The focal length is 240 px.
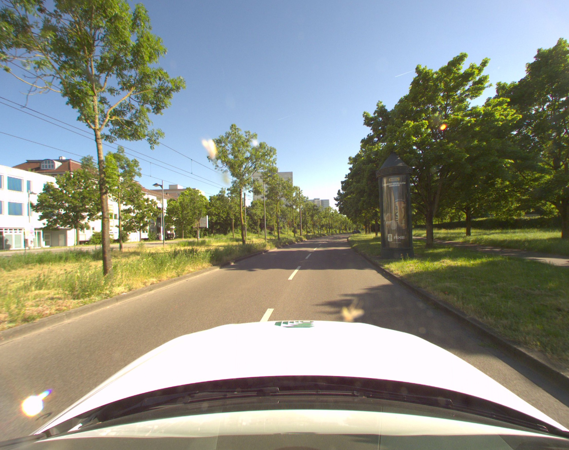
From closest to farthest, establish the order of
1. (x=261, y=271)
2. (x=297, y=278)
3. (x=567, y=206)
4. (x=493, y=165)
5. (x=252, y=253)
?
(x=297, y=278), (x=261, y=271), (x=493, y=165), (x=252, y=253), (x=567, y=206)

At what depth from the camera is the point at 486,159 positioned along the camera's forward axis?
451 inches

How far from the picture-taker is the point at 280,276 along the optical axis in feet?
26.7

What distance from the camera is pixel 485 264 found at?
7.50 metres

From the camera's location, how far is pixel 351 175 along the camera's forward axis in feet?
55.2

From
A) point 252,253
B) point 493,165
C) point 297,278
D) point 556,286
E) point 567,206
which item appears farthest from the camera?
point 567,206

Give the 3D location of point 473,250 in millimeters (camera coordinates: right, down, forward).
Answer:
(10021, 1332, 12414)

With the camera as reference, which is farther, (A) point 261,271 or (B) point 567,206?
(B) point 567,206

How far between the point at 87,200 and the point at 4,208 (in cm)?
1249

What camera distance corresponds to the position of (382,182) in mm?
11705

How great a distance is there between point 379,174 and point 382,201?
1338 millimetres

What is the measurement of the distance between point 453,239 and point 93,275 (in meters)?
27.1

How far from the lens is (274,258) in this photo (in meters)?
13.5

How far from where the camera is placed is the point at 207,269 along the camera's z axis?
9201 millimetres

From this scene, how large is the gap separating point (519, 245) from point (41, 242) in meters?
55.3

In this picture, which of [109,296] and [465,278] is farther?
[465,278]

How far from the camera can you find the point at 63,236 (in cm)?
4129

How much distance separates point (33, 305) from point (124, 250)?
15679 millimetres

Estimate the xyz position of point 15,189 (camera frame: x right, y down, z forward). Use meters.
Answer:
(-36.47, -4.69, 33.70)

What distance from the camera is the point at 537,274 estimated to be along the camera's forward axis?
5623mm

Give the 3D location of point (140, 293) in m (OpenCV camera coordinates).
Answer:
(-3.50, 1.64, 5.91)

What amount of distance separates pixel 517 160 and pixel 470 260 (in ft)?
25.1

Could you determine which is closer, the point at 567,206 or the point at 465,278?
the point at 465,278
